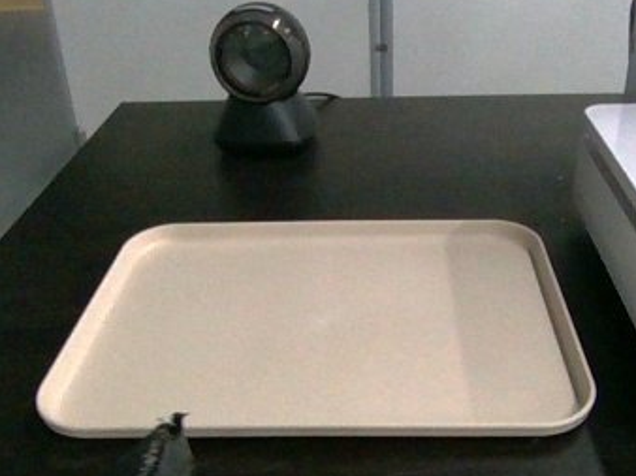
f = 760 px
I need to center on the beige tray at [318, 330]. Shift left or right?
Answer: Left.
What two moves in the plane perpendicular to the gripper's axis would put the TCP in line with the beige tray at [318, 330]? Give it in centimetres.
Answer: Left 4.3cm; down 21.4cm.
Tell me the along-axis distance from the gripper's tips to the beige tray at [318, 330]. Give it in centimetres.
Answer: 31.8cm.
